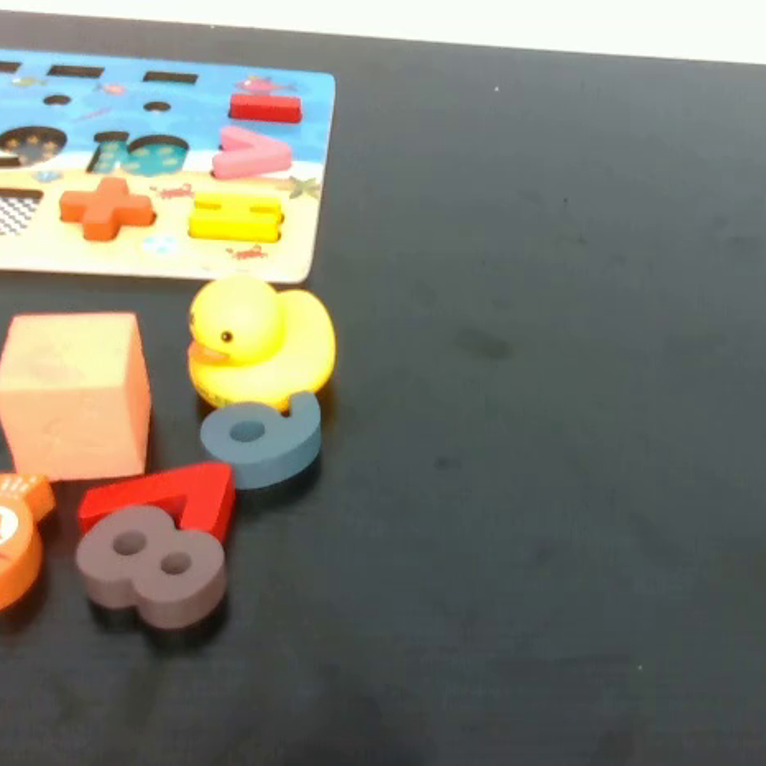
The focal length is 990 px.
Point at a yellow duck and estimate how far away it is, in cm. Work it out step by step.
Location: (262, 349)
Edge pixels: (193, 342), (334, 342)
Size in the image = 334 - 193 = 141 px
Real size: about 4.3 cm
Depth = focal length * real size / size in the image = 990 * 4.3 / 141 = 30.2 cm
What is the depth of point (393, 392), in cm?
32.0
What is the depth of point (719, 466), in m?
0.311
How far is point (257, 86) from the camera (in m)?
0.441
